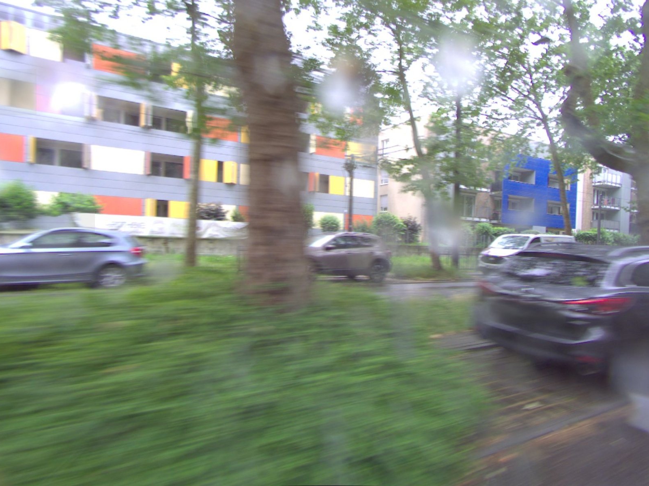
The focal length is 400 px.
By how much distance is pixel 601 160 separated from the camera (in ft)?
29.4

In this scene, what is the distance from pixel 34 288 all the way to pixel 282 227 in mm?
7820

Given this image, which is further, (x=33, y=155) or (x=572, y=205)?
(x=572, y=205)

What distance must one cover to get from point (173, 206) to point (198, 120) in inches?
900

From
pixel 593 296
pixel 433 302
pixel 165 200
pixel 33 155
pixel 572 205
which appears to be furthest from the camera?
pixel 572 205

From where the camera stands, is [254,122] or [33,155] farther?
[33,155]

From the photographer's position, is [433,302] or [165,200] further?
[165,200]

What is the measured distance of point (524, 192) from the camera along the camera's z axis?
41.1 metres

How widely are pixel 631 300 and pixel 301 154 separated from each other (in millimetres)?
3416

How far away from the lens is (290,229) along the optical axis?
3918mm

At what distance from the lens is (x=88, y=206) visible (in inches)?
755

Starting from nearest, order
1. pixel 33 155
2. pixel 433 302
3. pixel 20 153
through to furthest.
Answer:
pixel 433 302, pixel 20 153, pixel 33 155

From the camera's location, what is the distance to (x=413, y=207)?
36.9 m

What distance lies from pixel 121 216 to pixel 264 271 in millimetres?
18367

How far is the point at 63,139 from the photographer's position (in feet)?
77.9

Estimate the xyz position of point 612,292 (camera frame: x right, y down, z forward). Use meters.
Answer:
(2.73, 0.45, 3.75)

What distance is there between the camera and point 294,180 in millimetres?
3946

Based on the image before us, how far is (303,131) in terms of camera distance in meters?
3.88

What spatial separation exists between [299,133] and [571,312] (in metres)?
3.09

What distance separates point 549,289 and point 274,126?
3.22 metres

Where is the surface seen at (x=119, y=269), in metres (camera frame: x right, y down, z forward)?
(-5.07, 0.63, 9.97)

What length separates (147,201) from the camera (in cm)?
2438

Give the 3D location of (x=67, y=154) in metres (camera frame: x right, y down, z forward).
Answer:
(-17.97, -5.98, 28.33)
